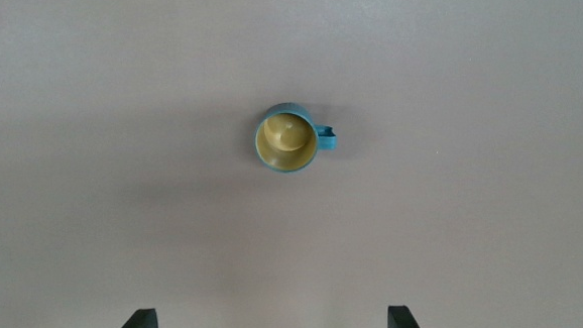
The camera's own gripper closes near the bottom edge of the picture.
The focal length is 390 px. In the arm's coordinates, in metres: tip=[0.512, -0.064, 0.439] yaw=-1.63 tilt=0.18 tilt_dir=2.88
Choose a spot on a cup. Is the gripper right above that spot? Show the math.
Cup: at (288, 140)
Going straight down, the gripper lands at: (299, 127)
Error right in the picture ≈ -0.016 m
Error up in the picture ≈ -0.021 m
Picture right, in the arm's axes = (cos(yaw), sin(yaw)) = (cos(-1.63), sin(-1.63)) = (-0.059, -0.998)
Picture up, in the arm's axes = (-sin(yaw), cos(yaw)) = (0.998, -0.059)
Move = error right · picture right + error up · picture up = -0.016 · (-0.059, -0.998) + (-0.021) · (0.998, -0.059) = (-0.020, 0.017) m
New position = tip + move = (0.512, -0.064) + (-0.020, 0.017) = (0.492, -0.047) m
Distance to move = √((-0.020)² + 0.017²) = 0.026 m
Lined up (within 0.02 m)? 0.026 ≥ 0.02, so no
